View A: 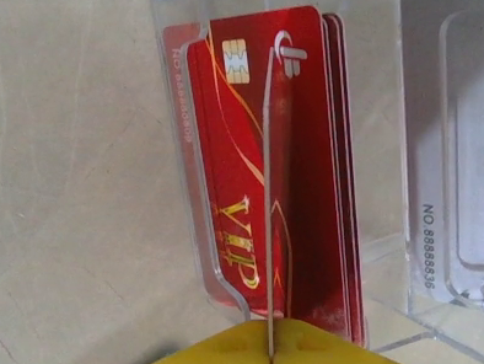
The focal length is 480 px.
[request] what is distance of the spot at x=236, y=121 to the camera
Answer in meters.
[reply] 0.117 m
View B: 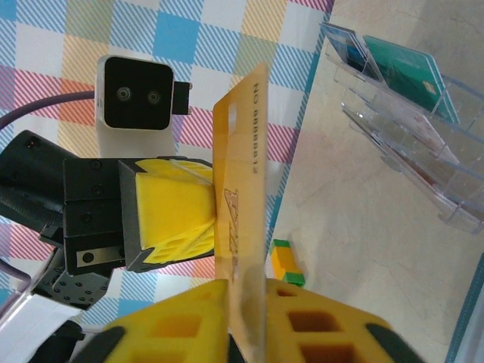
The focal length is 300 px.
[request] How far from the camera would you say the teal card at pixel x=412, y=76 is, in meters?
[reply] 0.198 m
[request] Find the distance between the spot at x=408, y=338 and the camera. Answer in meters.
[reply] 0.278 m
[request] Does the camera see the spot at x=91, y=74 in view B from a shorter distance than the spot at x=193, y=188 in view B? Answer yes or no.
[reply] no
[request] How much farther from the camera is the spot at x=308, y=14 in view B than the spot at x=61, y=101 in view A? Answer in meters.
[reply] 0.514 m
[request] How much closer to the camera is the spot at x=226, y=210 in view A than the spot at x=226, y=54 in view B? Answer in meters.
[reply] 0.518 m
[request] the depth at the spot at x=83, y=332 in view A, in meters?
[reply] 0.156 m
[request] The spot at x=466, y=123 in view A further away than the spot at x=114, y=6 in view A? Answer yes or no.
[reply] no
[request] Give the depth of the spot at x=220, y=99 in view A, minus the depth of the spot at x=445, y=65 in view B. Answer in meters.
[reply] -0.168 m
